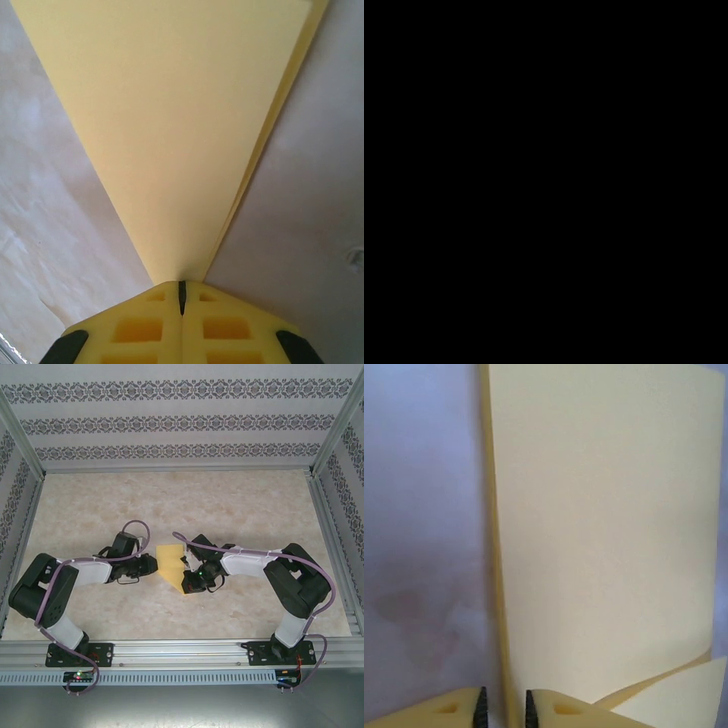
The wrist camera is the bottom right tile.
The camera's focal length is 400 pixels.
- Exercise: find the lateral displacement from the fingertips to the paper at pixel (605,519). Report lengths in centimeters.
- right 2.9 centimeters
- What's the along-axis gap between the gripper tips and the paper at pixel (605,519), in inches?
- about 1.7 inches
